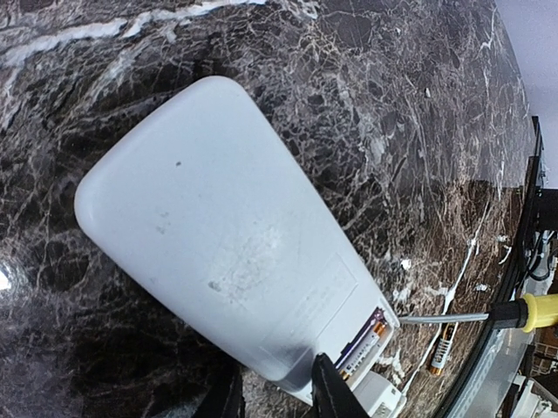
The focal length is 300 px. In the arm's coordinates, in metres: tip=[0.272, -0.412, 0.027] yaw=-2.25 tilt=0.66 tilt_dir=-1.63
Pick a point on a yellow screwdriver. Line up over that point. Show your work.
Yellow screwdriver: pixel (506, 317)
Where the gripper would land: (278, 368)
Offset right in the image ~ 0.094 m
Offset up in the image ~ 0.003 m
Image right, in the arm's axes = (cos(yaw), sin(yaw)) = (cos(-2.25), sin(-2.25)) = (-0.628, -0.778)
Image up, in the arm's axes = (-sin(yaw), cos(yaw)) = (0.778, -0.628)
Move = offset right * image right + offset up * image up = 0.094 * (-0.628, -0.778) + 0.003 * (0.778, -0.628) = (-0.057, -0.075) m
Target = tip + move = (0.272, -0.412) + (-0.057, -0.075) = (0.215, -0.487) m
Distance to move = sqrt((-0.057)**2 + (-0.075)**2) = 0.094 m
Lined up before the move (within 0.02 m)? 0.094 >= 0.02, so no
